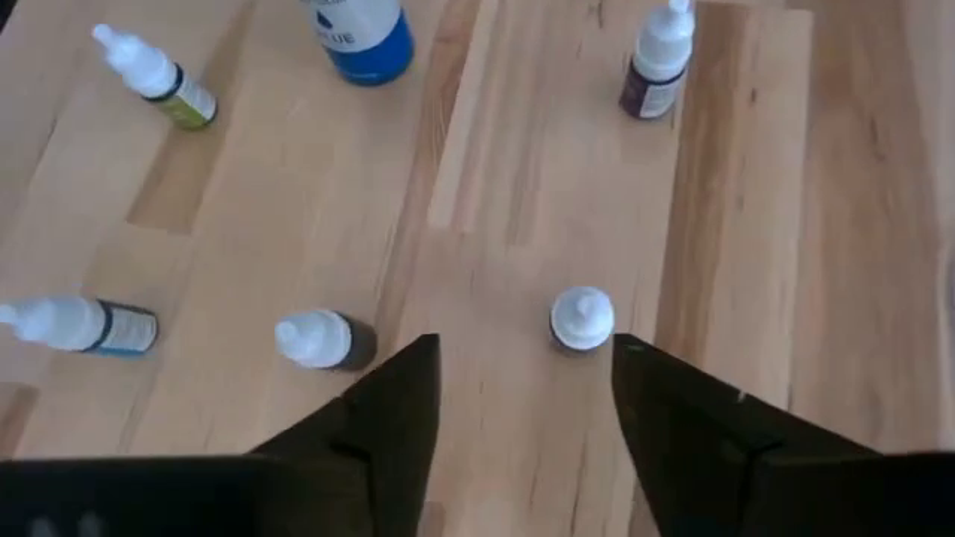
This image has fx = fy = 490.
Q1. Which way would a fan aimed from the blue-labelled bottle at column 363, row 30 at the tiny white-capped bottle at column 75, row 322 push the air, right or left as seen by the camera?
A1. Left.

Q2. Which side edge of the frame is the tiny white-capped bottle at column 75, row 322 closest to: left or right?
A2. Left.

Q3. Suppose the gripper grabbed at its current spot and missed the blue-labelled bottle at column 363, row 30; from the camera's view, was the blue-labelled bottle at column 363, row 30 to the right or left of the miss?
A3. Left.

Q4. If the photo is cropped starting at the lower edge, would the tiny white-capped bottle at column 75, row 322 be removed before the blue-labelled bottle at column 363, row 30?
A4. Yes.

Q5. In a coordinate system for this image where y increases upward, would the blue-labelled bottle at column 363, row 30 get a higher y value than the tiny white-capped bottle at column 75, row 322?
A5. Yes.

